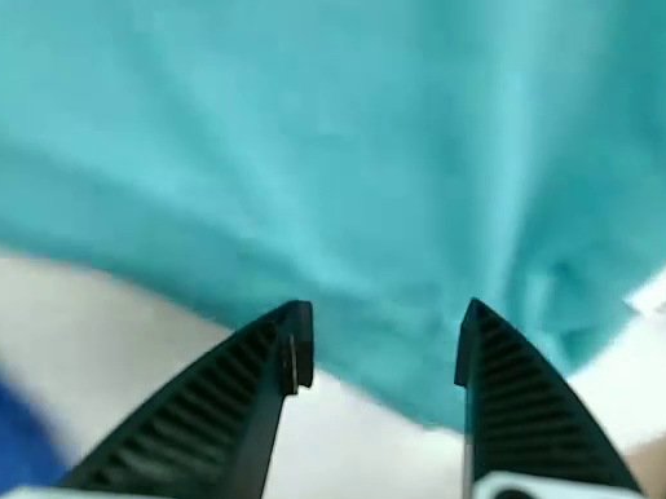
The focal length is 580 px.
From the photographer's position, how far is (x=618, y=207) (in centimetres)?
14.0

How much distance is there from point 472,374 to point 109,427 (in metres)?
0.099

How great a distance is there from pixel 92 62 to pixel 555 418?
0.104 metres

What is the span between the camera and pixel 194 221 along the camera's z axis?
0.423 feet

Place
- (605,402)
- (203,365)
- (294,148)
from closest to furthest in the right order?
(203,365), (294,148), (605,402)

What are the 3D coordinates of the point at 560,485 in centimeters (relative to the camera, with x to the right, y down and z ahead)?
(2.9, 3.0, 7.6)

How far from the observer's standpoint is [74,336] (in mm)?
138

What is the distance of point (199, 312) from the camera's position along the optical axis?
0.138 m

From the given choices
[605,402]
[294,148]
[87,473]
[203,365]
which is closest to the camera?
[87,473]

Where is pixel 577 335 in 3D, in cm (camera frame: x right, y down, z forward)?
(6.3, 2.2, 15.2)

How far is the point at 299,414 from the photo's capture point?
158 millimetres

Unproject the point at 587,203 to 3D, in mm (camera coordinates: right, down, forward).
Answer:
(61, -11, 141)

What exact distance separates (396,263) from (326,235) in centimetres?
1.9

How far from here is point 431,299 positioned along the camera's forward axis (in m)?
0.145

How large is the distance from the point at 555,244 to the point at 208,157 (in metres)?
0.085

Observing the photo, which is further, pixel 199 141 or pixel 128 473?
pixel 199 141

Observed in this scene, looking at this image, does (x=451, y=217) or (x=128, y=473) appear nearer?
(x=128, y=473)

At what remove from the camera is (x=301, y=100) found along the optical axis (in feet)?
0.403

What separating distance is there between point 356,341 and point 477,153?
5.5cm

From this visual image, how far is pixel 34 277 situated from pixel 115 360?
0.092 feet

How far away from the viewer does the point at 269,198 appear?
131mm

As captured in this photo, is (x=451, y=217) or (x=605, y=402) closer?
(x=451, y=217)

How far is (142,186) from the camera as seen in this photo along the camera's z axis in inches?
4.90
